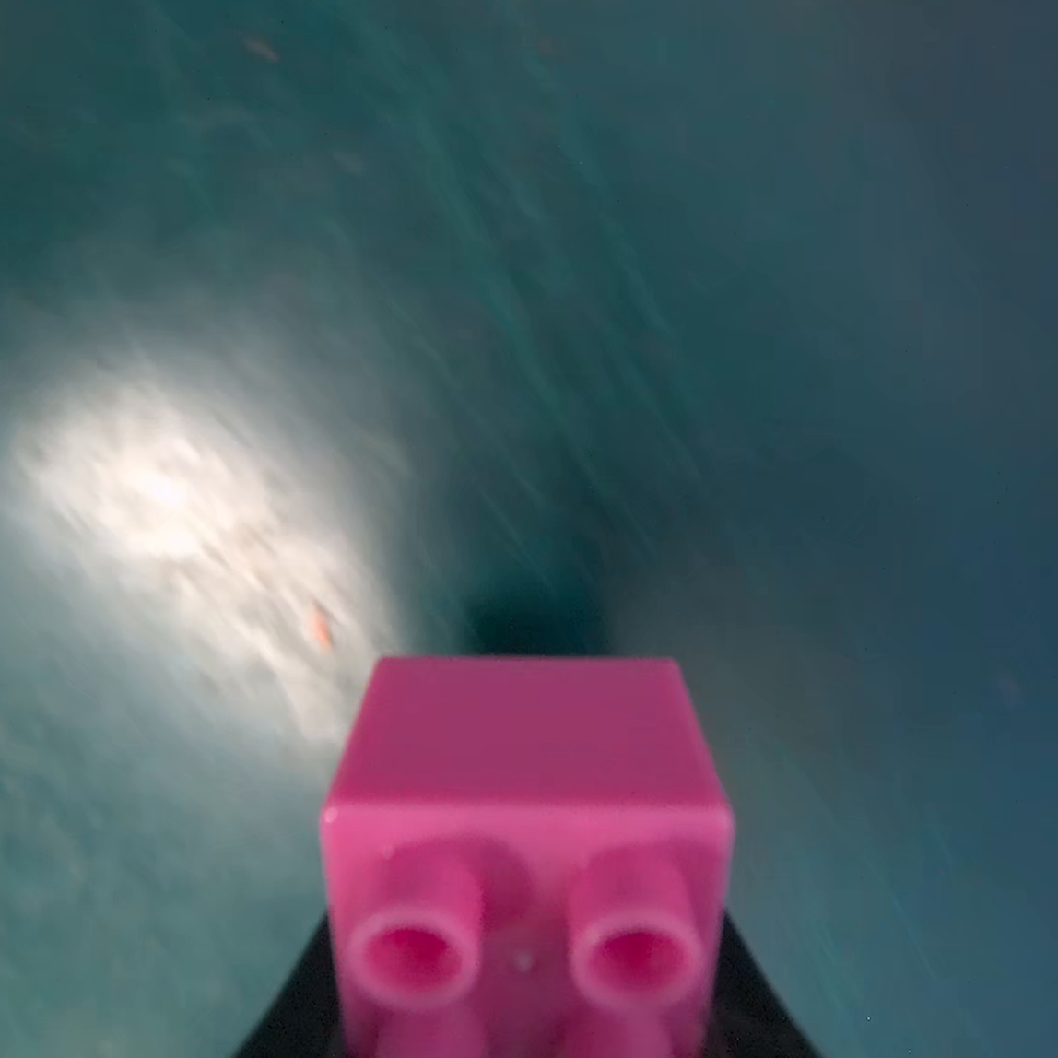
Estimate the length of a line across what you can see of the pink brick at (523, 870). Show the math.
Real size ≈ 4.0 cm
Edge pixels: (326, 870), (727, 870)
Apparent size = 727 - 326 = 401 px
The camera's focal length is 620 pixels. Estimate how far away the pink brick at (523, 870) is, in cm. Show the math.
Depth = focal length * real size / apparent size = 620 * 4.0 / 401 = 6.2 cm
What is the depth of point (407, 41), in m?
0.076
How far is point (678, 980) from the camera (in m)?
0.060
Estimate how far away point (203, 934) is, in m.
0.119
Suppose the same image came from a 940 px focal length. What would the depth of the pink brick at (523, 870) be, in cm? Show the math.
Depth = focal length * real size / apparent size = 940 * 4.0 / 401 = 9.4 cm
